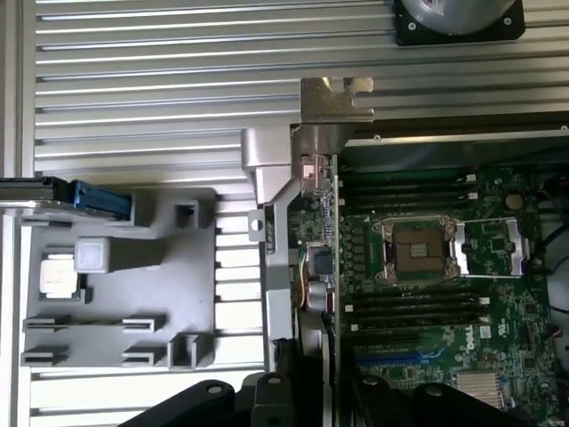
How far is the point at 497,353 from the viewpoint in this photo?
1.264 ft

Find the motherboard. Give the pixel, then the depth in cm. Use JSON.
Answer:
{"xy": [444, 258], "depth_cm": 39.3}

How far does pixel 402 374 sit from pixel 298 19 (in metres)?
0.447

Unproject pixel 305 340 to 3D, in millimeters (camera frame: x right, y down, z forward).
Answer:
(8, 48, 137)

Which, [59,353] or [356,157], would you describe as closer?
[356,157]

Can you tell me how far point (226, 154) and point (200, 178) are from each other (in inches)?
1.69

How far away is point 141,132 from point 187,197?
102mm

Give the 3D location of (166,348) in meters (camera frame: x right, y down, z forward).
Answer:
(-0.135, 0.151, 0.403)

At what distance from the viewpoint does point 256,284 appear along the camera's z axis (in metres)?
0.415

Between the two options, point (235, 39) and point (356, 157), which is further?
point (235, 39)

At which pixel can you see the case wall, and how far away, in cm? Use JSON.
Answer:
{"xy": [276, 268], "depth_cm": 26.0}

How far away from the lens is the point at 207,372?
1.337 ft

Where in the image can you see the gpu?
(318, 268)

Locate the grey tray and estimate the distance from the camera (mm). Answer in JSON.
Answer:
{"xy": [115, 268], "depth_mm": 286}

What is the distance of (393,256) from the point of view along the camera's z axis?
0.393 meters

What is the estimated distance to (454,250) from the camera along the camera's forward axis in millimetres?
387

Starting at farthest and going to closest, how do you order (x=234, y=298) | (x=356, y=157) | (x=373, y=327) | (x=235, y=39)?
(x=235, y=39) → (x=234, y=298) → (x=373, y=327) → (x=356, y=157)

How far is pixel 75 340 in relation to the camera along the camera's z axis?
1.319 ft

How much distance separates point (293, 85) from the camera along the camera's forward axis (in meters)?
0.435

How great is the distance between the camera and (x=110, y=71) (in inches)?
17.27

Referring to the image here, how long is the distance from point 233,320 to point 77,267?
0.192m
